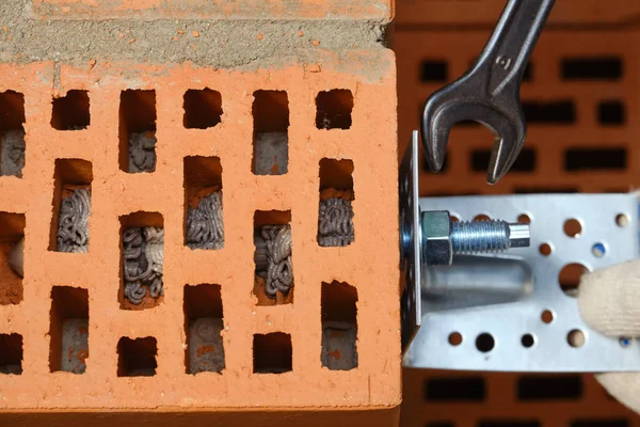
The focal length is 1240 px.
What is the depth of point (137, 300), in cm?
41.1
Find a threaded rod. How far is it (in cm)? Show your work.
Position in the image: (480, 237)
Opposite edges: (451, 238), (510, 234)
Size in pixels = √((510 - 451)² + (238 - 234)²) = 59 px
Actual size ≈ 2.0 cm
Depth = focal length × actual size / size in pixels = 1240 × 2.0 / 59 = 42.0 cm
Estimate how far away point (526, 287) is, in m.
0.466
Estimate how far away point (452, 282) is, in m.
0.464
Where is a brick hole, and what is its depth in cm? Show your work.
Position in the image: (143, 259)
Opposite edges: (140, 309), (144, 211)
Size in pixels = √((144 - 140)² + (309 - 211)²) = 98 px
Actual size ≈ 3.2 cm
Depth = focal length × actual size / size in pixels = 1240 × 3.2 / 98 = 40.5 cm
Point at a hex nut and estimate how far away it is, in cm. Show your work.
Position in the image: (436, 238)
Opposite edges: (435, 210), (437, 265)
Size in pixels = √((437 - 435)² + (265 - 210)²) = 55 px
Actual size ≈ 1.8 cm
Depth = focal length × actual size / size in pixels = 1240 × 1.8 / 55 = 40.6 cm
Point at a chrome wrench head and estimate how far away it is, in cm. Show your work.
Position in the image: (478, 113)
Opposite edges: (422, 120), (524, 141)
Size in pixels = √((524 - 422)² + (141 - 120)²) = 104 px
Actual size ≈ 3.5 cm
Depth = focal length × actual size / size in pixels = 1240 × 3.5 / 104 = 41.7 cm
